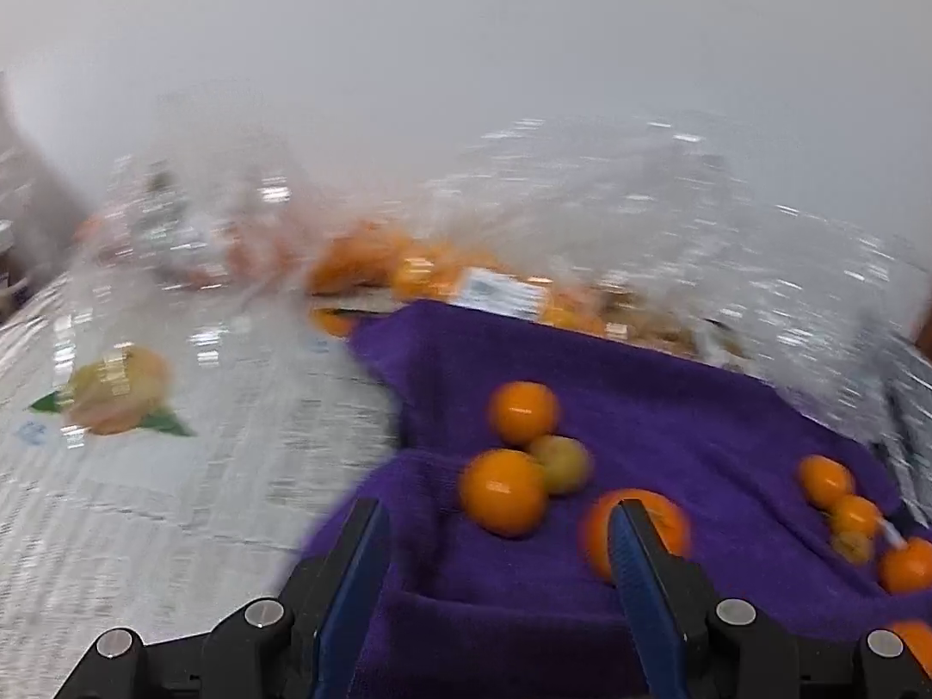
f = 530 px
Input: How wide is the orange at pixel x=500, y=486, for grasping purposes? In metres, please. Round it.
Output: approximately 0.03 metres
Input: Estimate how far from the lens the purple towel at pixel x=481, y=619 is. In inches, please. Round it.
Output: approximately 5 inches
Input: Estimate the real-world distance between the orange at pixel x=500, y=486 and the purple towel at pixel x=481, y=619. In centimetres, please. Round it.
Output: approximately 7 centimetres
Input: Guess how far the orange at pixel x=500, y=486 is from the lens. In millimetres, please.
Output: approximately 200 millimetres
